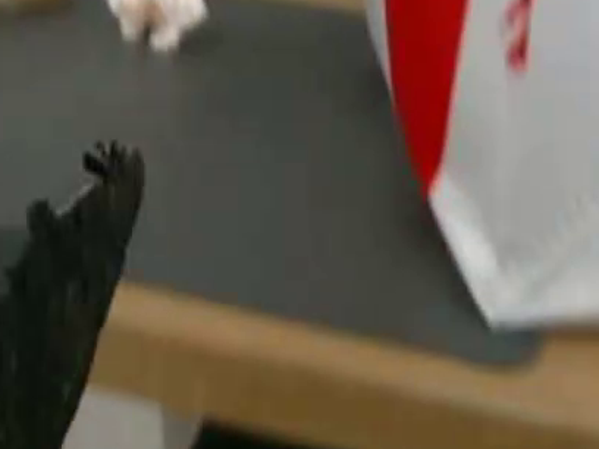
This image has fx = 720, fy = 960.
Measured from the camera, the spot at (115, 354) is 9.5 inches away.
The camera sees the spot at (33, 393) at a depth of 3.7 inches.
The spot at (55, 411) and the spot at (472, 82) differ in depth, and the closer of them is the spot at (55, 411).
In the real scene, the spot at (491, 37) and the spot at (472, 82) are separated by 0.5 inches, point to point.
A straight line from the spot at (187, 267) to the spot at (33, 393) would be 6.6 inches long.
